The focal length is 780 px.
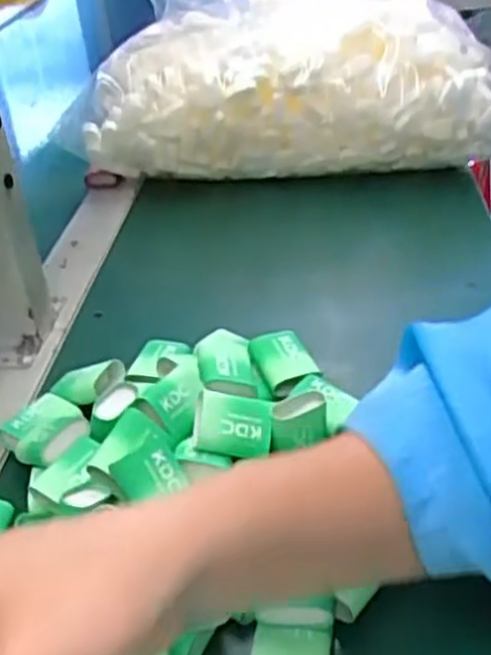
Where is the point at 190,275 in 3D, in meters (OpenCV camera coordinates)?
(-0.051, -0.048, 0.737)

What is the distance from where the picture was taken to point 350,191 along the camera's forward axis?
31.48 inches

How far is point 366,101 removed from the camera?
0.754 m

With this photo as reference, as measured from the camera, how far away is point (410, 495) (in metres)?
0.300

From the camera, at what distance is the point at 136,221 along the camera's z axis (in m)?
0.778

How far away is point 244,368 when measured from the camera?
489 millimetres

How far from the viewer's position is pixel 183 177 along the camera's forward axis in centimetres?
81.0

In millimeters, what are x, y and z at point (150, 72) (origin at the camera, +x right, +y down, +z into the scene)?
(-90, -242, 763)

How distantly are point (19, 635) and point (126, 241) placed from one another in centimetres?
56.2

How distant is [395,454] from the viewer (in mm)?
308

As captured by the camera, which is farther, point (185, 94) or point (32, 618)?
point (185, 94)

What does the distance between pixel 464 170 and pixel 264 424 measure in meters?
0.466

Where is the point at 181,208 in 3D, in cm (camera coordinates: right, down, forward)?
(-6.4, -11.8, 79.2)

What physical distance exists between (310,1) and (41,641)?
26.20 inches

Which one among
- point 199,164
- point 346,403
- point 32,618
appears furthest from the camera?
point 199,164

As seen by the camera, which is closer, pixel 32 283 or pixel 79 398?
pixel 79 398

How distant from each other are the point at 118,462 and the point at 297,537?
0.143 metres

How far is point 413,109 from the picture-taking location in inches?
29.28

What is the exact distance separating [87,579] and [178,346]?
310 mm

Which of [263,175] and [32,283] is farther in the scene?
[263,175]

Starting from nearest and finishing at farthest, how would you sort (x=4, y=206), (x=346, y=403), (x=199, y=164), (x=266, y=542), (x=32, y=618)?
(x=32, y=618)
(x=266, y=542)
(x=346, y=403)
(x=4, y=206)
(x=199, y=164)

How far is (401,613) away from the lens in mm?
344

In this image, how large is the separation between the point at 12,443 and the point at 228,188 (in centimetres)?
41.5
